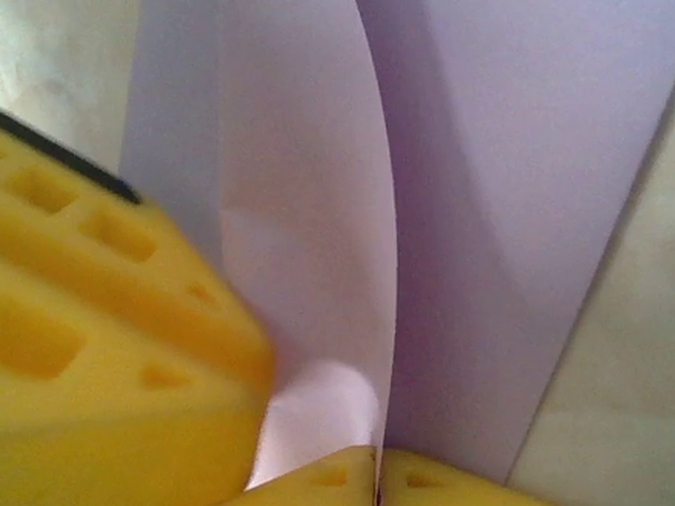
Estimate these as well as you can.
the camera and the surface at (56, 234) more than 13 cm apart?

no

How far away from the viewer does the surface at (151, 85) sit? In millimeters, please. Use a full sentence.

Looking through the camera, the surface at (151, 85) is about 121 mm away.

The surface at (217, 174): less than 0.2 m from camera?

yes

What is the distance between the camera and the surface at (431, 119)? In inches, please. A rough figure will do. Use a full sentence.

From the viewpoint of this photo, the surface at (431, 119) is 3 in away.

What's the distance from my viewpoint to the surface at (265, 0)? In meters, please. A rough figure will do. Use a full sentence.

The camera is separated from the surface at (265, 0) by 0.10 m.

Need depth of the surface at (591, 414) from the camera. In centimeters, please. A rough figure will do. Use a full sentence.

The distance between the lens and the surface at (591, 414) is 7 cm.

